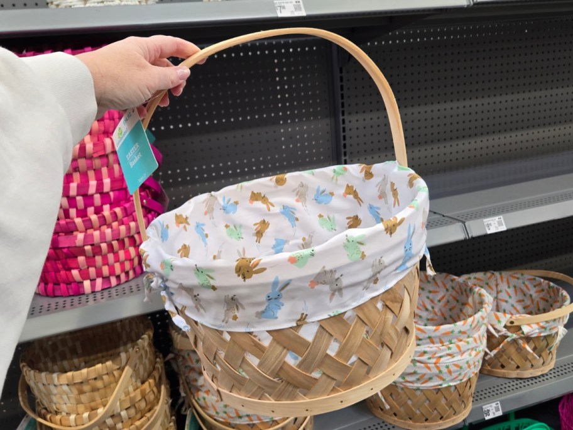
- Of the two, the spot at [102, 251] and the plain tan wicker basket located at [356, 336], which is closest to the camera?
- Closer: the plain tan wicker basket located at [356, 336]
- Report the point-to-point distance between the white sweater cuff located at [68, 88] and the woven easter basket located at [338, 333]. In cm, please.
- It comes to 36.7 centimeters.
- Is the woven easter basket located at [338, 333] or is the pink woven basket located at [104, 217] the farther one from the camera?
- The pink woven basket is further away.
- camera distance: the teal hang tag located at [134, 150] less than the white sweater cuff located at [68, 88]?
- No
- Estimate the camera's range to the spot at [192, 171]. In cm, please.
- About 127.8 centimeters from the camera.
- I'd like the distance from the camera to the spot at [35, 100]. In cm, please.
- 57.6 centimeters.
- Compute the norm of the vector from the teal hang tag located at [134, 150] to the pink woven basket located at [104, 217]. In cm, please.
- They're about 25.2 centimeters apart.
